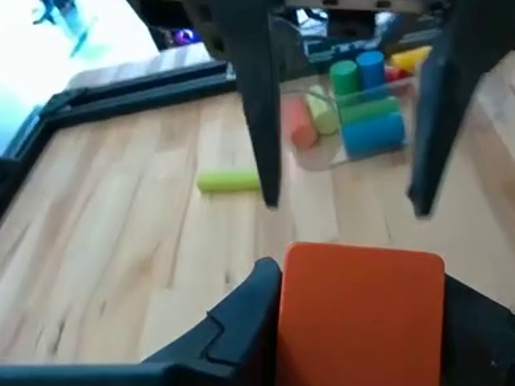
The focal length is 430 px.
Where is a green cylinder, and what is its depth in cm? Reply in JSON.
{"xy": [344, 74], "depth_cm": 46.5}
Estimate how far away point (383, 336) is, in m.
0.08
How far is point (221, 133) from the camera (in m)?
0.55
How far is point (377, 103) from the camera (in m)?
0.46
